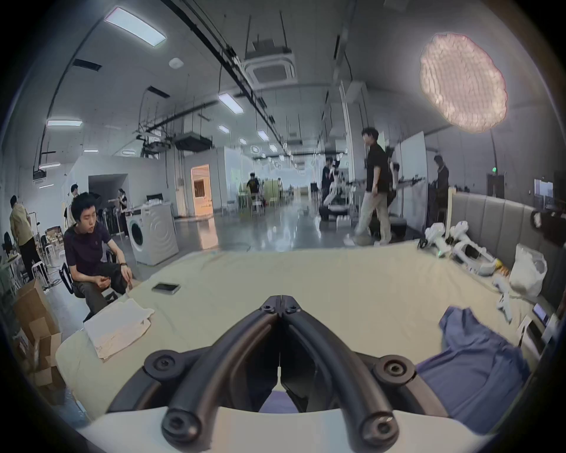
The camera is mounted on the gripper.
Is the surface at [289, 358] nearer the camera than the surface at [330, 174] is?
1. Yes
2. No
1
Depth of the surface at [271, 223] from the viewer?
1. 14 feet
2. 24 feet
1
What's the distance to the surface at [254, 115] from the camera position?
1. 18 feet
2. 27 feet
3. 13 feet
1
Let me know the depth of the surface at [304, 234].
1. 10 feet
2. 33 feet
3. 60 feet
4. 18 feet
1
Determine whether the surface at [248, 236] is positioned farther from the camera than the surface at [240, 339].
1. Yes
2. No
1
